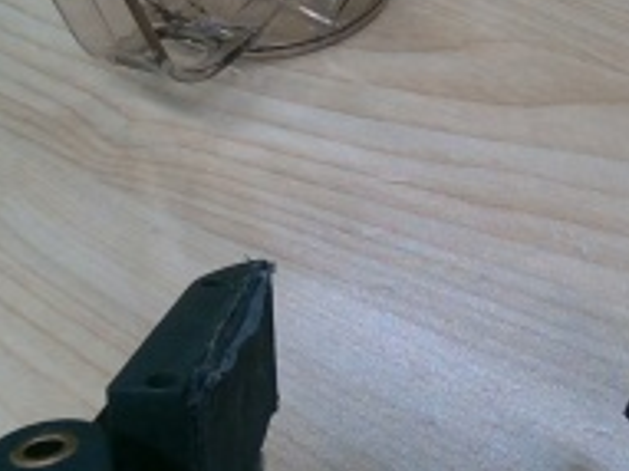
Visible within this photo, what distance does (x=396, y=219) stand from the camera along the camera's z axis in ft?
0.494

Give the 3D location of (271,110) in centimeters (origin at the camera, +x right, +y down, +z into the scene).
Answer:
(-0.9, -3.0, 17.6)

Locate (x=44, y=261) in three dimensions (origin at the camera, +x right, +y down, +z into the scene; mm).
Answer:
(-55, 6, 156)

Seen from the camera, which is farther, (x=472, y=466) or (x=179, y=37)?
(x=179, y=37)

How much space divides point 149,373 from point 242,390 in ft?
0.046

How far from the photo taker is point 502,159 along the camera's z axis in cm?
15.7

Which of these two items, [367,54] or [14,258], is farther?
[367,54]

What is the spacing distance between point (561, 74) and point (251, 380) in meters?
0.122

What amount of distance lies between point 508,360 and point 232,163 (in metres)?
0.077

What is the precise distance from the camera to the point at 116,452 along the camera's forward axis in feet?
0.227

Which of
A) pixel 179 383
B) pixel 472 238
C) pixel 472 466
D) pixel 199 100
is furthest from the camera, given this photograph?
pixel 199 100

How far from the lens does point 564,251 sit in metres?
0.140

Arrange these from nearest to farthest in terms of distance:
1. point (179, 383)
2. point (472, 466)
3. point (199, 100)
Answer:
point (179, 383), point (472, 466), point (199, 100)

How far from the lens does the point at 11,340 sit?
145 millimetres

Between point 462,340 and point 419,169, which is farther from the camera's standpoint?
point 419,169

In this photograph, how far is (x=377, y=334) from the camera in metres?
0.135

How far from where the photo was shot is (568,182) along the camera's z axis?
15.1 cm

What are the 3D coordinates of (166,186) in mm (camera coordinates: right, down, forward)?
(-32, -11, 165)

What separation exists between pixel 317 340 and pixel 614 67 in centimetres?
10.1

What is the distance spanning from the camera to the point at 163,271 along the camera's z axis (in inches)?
5.92

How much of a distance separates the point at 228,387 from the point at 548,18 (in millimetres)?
148

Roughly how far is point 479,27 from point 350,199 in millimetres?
65

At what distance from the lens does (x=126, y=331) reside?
0.469 ft
